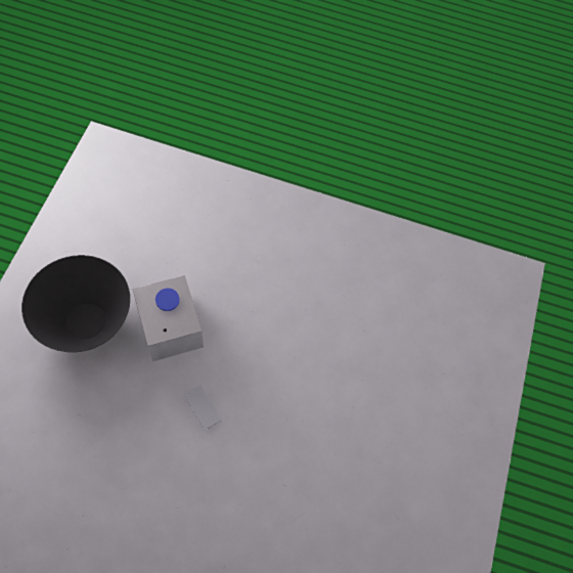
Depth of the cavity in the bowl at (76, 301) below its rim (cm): 8
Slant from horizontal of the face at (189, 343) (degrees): 90
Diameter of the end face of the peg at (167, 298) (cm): 4
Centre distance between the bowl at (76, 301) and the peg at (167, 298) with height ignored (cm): 14
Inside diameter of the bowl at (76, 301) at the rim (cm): 17
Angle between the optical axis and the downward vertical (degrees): 26
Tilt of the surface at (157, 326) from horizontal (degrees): 1
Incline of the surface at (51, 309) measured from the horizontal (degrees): 54
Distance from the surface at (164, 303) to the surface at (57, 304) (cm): 19
